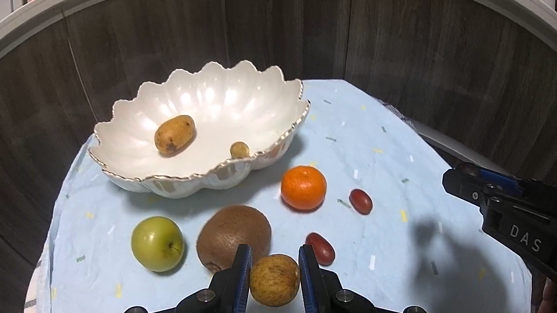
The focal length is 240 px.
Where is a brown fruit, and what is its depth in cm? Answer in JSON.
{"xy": [235, 225], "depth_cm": 17.2}
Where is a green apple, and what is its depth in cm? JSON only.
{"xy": [158, 246], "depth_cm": 16.9}
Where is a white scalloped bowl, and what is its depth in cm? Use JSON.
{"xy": [248, 105], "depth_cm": 35.7}
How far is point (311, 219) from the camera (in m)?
0.23
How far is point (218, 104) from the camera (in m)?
0.37
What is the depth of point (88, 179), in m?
0.27
